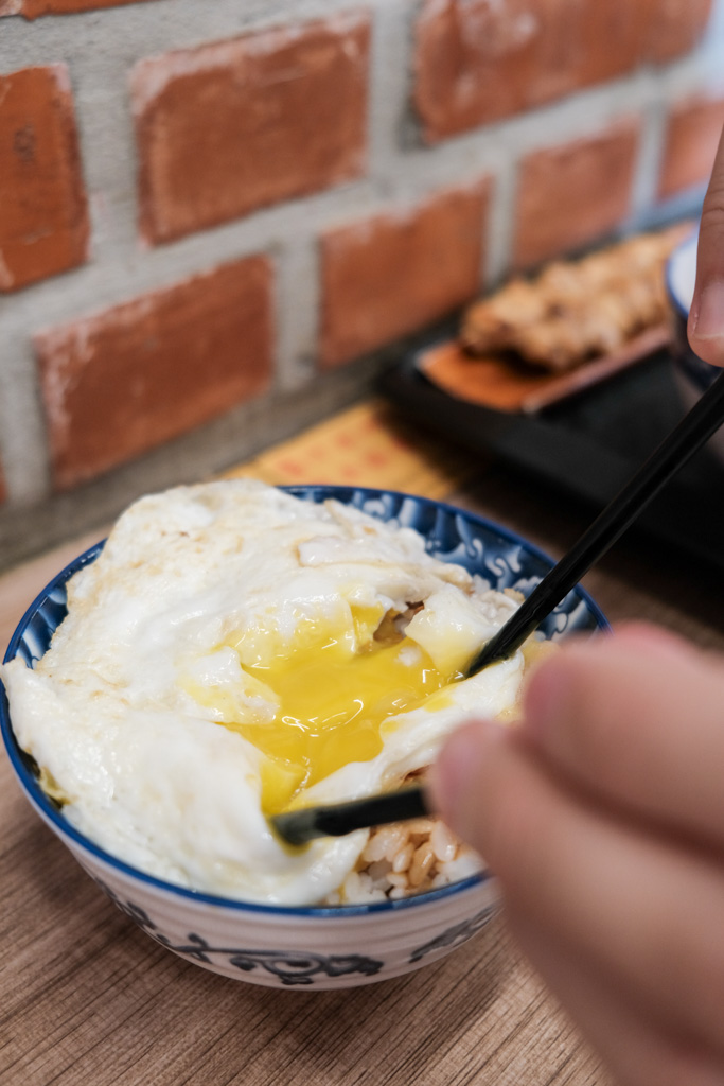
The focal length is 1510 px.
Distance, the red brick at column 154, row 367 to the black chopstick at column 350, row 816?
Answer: About 0.236m
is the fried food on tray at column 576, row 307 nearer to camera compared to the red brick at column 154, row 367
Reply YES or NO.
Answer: NO
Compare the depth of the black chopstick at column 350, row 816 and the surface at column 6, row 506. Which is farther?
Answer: The surface at column 6, row 506
